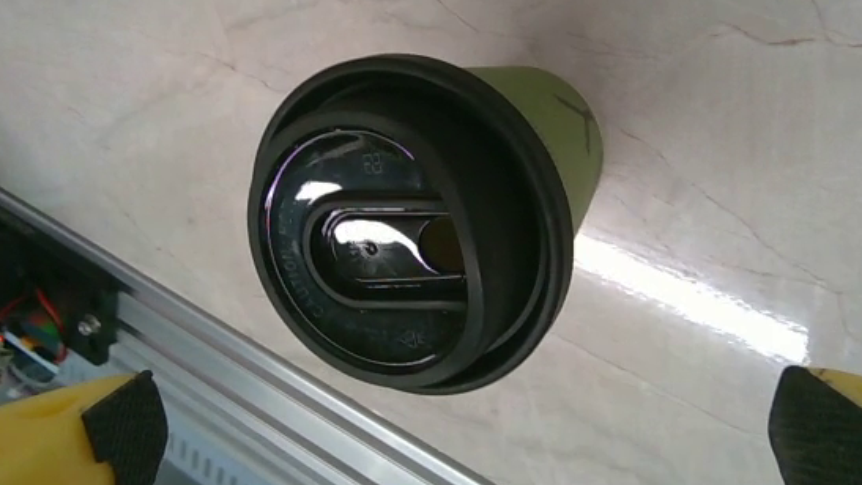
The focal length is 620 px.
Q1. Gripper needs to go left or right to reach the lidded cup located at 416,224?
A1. I'd say left.

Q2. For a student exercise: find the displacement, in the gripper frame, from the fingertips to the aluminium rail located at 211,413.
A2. 156 millimeters to the left, 235 millimeters down and 211 millimeters forward to reach the aluminium rail located at 211,413.

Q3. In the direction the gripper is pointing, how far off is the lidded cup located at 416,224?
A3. 52 millimeters forward.

